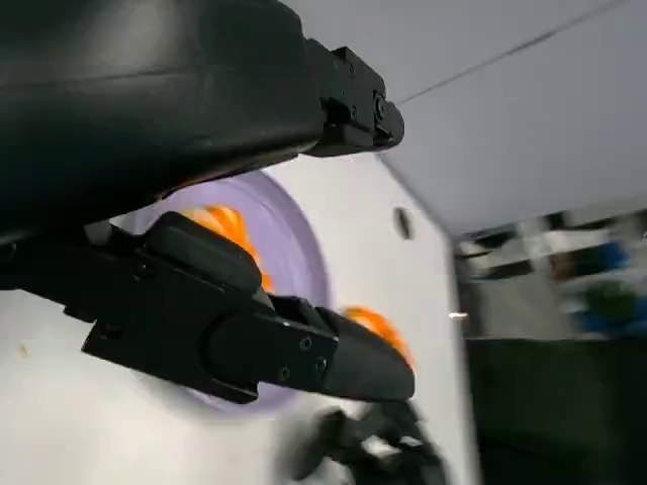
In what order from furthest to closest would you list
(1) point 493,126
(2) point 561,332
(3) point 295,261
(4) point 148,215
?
(2) point 561,332 > (1) point 493,126 > (3) point 295,261 > (4) point 148,215

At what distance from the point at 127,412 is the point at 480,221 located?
2.084ft

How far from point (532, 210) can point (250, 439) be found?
58.6 centimetres

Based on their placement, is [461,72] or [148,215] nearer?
[148,215]

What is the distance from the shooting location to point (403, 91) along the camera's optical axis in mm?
495

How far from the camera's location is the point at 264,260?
0.341 meters

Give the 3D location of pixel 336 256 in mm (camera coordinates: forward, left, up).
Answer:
(441, -8, -13)

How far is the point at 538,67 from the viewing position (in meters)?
0.450

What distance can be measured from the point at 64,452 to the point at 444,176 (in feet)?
1.854

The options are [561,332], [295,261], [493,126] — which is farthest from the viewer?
[561,332]

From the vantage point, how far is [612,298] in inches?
86.50

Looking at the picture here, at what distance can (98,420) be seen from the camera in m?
0.212

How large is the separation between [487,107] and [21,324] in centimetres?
51.6

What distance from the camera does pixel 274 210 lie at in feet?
1.186

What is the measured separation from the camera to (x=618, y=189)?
607 mm

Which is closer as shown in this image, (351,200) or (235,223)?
(235,223)

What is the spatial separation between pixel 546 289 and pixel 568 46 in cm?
217.2

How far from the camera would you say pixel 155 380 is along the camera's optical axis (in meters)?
0.243

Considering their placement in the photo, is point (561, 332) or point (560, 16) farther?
point (561, 332)

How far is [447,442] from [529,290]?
6.610 feet

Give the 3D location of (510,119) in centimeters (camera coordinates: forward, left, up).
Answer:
(51.7, -23.6, 16.3)

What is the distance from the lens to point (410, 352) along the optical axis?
52.1 cm

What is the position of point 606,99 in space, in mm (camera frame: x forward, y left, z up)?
(479, -337, 177)
